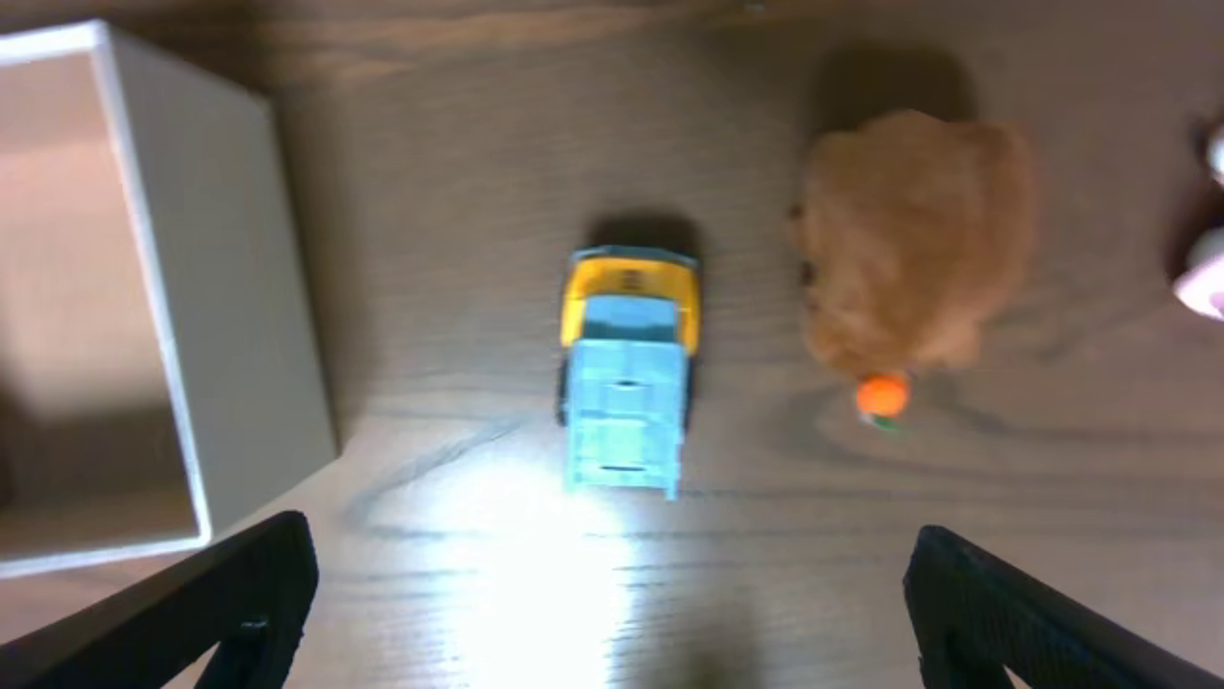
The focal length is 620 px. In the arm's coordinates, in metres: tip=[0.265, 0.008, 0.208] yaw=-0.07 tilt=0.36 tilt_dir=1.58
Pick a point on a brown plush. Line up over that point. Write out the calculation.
Brown plush: pixel (915, 213)
Spot straight below the gripper: (620, 403)
Offset right in the image ≈ 0.105 m
Offset up in the image ≈ 0.072 m
Image right, in the arm's axes = (cos(yaw), sin(yaw)) = (cos(-0.07), sin(-0.07)) = (0.998, -0.070)
Image up, in the arm's axes = (-sin(yaw), cos(yaw)) = (0.070, 0.998)
Move = offset right × image right + offset up × image up = 0.105 × (0.998, -0.070) + 0.072 × (0.070, 0.998) = (0.110, 0.065) m
New position = tip + move = (0.265, 0.008) + (0.110, 0.065) = (0.375, 0.073) m
Length of the move = √(0.110² + 0.065²) = 0.128 m
Lined up to begin with (within 0.02 m)? 0.128 ≥ 0.02, so no
